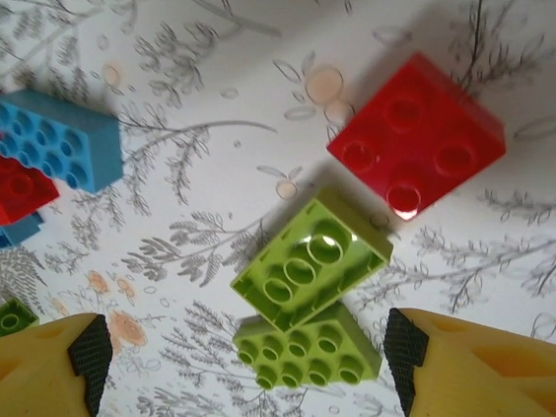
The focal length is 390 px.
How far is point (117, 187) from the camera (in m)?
0.196
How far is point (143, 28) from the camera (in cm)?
14.6
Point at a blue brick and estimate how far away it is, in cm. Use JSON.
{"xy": [59, 138], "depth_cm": 16.8}
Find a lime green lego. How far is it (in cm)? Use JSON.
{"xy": [329, 248], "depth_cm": 13.7}
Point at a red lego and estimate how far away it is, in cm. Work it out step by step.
Location: (421, 138)
Edges: (373, 98), (463, 182)
Apparent size = √((463 - 373)² + (182 - 98)²) = 123 px
True size ≈ 3.0 cm
Distance = focal length · true size / apparent size = 390 · 3.0 / 123 = 9.5 cm
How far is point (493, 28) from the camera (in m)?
0.094
